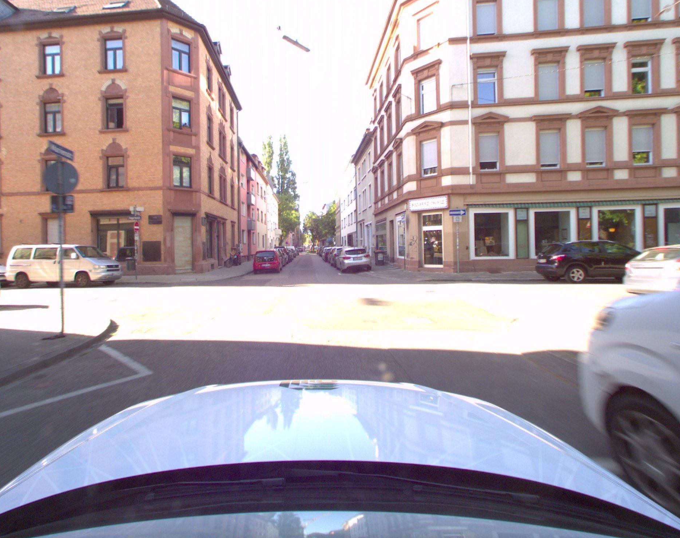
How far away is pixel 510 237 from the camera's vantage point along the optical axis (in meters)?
18.3

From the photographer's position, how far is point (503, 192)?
18.1 metres

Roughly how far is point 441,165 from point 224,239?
1650 centimetres

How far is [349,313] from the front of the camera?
8008 millimetres

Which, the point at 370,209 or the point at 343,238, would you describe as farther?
the point at 343,238

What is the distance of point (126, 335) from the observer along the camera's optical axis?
642 cm

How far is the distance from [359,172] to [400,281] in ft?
82.0

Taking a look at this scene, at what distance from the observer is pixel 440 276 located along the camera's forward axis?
1734 centimetres

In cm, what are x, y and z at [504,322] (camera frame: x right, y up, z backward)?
(324, -102, -751)

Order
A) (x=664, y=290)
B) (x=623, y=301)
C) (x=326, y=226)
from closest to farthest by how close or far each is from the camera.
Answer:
(x=664, y=290) → (x=623, y=301) → (x=326, y=226)

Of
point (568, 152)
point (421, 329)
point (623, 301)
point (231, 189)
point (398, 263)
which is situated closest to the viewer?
point (623, 301)

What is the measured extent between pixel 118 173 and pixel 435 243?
18.8m

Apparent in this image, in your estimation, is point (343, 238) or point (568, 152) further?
point (343, 238)

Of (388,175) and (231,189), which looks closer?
(388,175)

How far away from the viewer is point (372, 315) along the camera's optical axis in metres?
7.81

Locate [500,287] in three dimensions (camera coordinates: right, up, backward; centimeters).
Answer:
(530, -59, -1256)

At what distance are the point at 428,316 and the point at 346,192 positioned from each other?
1734 inches

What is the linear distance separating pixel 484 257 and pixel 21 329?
18.0 meters

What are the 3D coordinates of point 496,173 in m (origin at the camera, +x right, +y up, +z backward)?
(7.64, 4.71, -18.08)

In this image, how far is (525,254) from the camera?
60.7ft

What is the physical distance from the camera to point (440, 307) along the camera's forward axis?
29.0 ft

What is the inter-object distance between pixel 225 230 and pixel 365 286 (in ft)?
55.0

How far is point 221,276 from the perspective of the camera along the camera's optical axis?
61.2ft
